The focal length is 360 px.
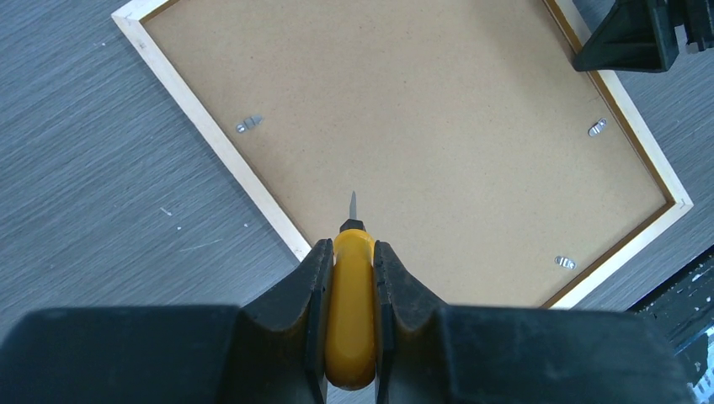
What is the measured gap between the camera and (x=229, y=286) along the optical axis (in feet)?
1.04

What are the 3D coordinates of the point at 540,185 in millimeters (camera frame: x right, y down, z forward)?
(178, -18, 351)

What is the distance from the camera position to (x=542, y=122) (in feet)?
1.14

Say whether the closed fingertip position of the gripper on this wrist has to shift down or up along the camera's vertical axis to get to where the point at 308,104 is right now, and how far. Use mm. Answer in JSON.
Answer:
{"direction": "up", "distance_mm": 104}

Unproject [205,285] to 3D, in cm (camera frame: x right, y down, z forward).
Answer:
(-13.2, 7.1, 31.5)

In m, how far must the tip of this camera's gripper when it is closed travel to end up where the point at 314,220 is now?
0.18

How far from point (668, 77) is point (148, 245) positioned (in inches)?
20.50

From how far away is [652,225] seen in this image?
362 mm

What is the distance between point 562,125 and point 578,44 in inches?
2.99

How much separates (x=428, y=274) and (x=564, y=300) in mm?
141

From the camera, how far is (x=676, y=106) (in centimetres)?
36.7

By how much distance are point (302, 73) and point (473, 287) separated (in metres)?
0.25

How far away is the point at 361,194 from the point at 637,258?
0.972ft

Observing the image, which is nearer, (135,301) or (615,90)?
(135,301)

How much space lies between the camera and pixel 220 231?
0.31 metres

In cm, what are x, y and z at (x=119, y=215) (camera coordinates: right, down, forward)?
(-19.8, 1.0, 30.2)

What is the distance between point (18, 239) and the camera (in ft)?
0.96

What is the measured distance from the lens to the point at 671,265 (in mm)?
376

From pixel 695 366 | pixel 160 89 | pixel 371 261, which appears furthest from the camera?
pixel 695 366

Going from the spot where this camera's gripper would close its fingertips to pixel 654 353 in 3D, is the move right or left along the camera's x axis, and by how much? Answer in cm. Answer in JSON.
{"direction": "right", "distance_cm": 2.9}

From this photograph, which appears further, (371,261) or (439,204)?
(439,204)

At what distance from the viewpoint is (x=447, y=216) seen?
0.34 metres

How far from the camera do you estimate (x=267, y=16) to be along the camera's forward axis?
30.8 centimetres

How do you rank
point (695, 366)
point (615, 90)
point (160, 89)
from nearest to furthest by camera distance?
point (160, 89)
point (615, 90)
point (695, 366)

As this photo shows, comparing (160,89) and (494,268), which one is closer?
(160,89)

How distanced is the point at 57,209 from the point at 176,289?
0.12 meters

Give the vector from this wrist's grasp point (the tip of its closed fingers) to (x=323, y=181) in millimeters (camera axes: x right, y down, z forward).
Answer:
(-27, -38, 173)
